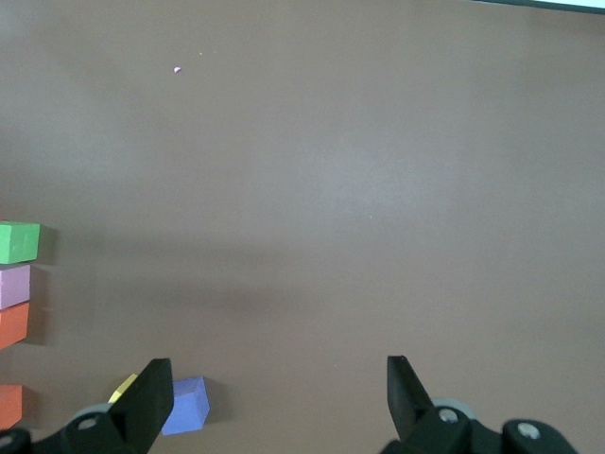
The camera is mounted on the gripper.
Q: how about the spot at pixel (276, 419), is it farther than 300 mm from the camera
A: yes
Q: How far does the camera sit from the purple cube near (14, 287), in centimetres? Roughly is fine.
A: 57 cm
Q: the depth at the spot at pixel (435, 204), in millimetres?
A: 602 mm
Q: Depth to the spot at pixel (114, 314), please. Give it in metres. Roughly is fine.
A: 0.61 m
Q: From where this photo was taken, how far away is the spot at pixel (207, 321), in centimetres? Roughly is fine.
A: 61 cm
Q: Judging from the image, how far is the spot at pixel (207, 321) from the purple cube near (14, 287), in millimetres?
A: 306 mm
